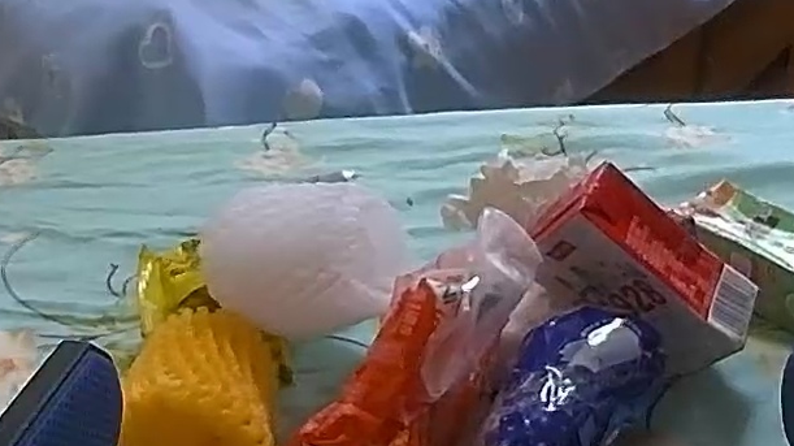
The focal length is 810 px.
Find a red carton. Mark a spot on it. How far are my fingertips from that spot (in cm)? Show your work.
Where the fingertips would meet: pixel (454, 327), depth ≈ 13.1 cm
Red carton: pixel (638, 265), depth ≈ 27.9 cm
Forward = object depth - fingertip depth = 27.9 - 13.1 = 14.8 cm
Right of the fingertips ≈ 6.5 cm
Down from the fingertips ≈ 1.8 cm
Total distance = √(forward² + right² + down²) = √(14.8² + 6.5² + 1.8²) = 16.3 cm
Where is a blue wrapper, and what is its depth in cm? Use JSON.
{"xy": [547, 441], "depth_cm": 24.3}
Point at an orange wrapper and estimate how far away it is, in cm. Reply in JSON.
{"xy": [385, 408], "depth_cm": 25.1}
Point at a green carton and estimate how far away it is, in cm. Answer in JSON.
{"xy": [768, 265], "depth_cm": 31.9}
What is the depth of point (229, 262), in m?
0.28
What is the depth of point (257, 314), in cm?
28.7
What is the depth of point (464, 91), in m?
0.68
